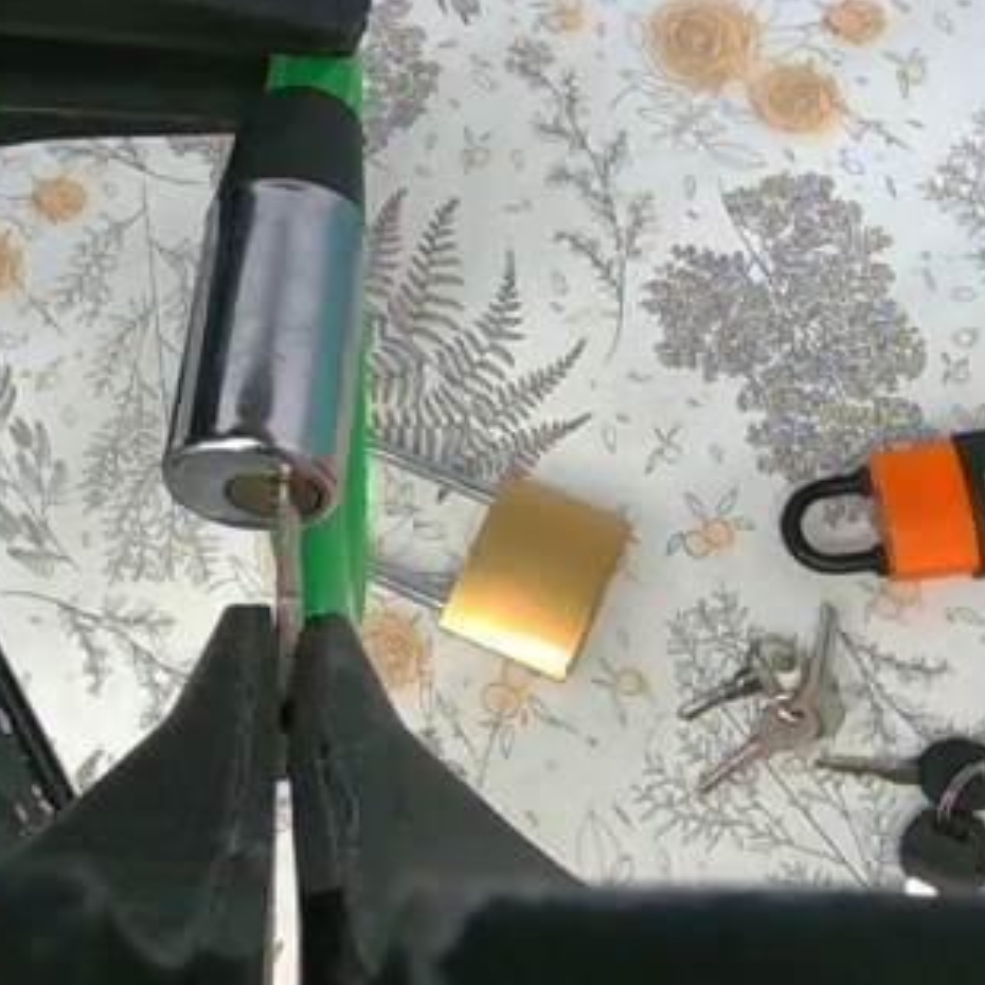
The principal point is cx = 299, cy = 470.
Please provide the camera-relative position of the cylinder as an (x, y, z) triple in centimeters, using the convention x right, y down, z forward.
[-0.4, -0.8, 15.7]
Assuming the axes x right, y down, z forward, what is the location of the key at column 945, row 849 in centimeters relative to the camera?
[19.5, 11.5, 41.3]
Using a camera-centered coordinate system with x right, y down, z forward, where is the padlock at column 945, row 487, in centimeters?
[20.4, 0.6, 43.2]
